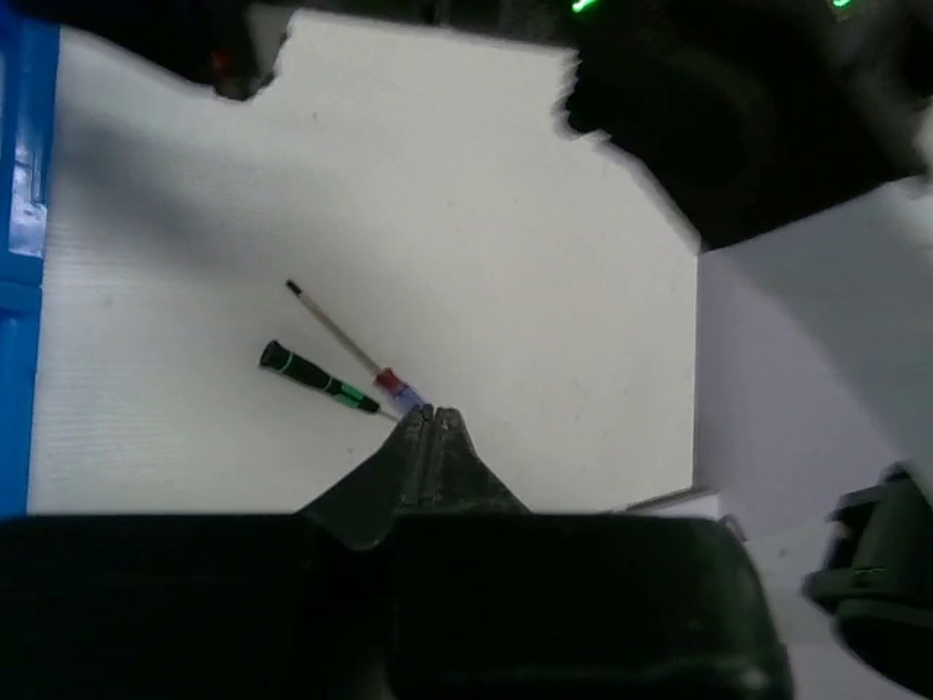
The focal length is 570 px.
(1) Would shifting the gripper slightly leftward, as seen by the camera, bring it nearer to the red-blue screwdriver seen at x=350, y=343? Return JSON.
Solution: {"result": "yes"}
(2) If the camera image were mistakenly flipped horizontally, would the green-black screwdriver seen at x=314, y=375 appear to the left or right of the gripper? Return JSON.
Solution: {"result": "right"}
